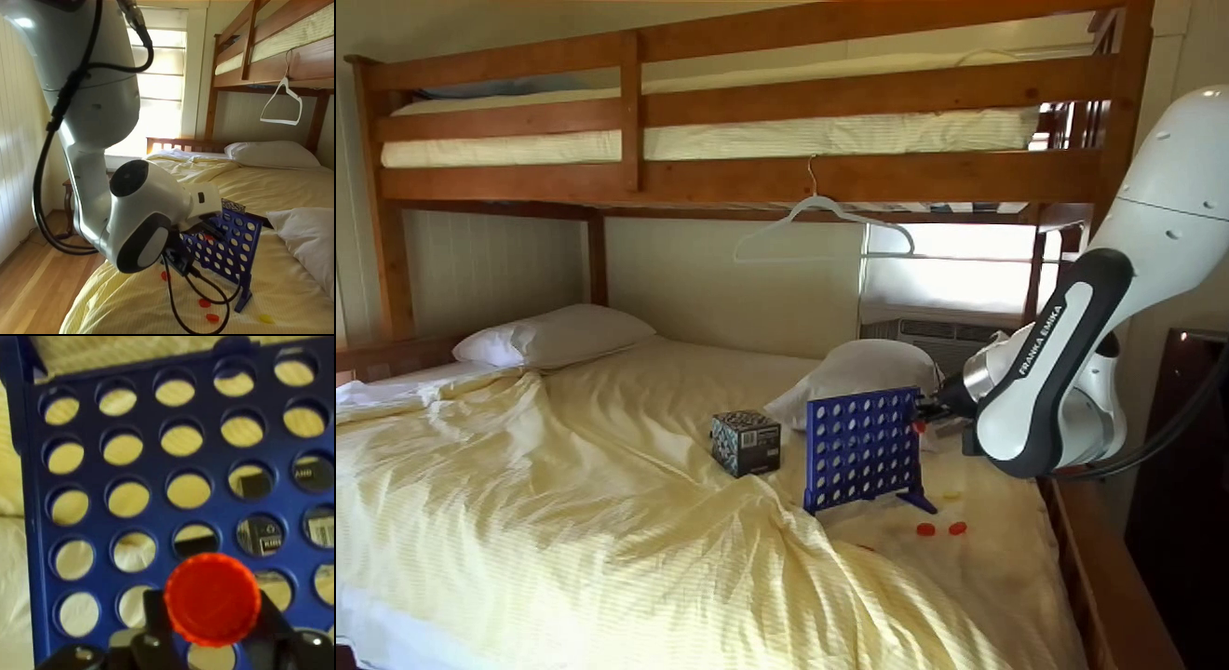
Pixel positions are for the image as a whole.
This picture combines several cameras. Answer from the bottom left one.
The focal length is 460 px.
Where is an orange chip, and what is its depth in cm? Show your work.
Pixel: (212, 600)
Opposite edges: (164, 600), (261, 600)
Span in the image = 261 - 164 = 97 px
True span ≈ 3.3 cm
Distance = focal length × true span / span in the image = 460 × 3.3 / 97 = 15.6 cm
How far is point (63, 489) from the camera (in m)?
0.263
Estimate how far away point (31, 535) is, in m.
0.260
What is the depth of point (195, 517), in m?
0.250
